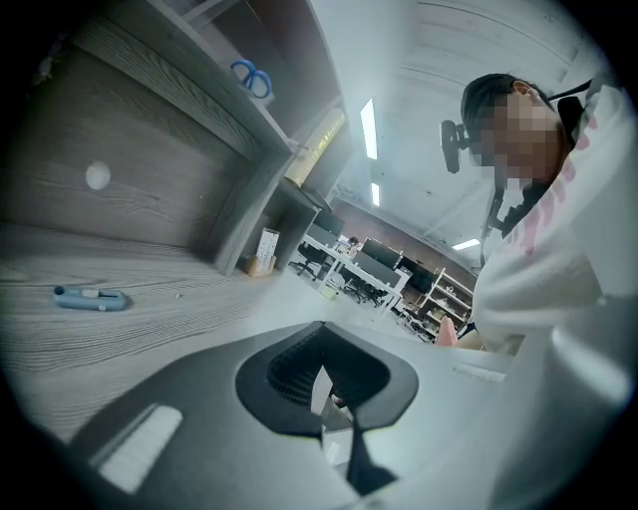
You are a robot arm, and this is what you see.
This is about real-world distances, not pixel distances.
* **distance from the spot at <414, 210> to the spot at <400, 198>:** 56 cm.
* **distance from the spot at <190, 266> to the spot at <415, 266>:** 511 cm.
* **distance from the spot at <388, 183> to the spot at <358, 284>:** 263 cm.
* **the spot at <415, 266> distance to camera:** 423 cm.
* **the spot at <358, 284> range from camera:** 363 cm.
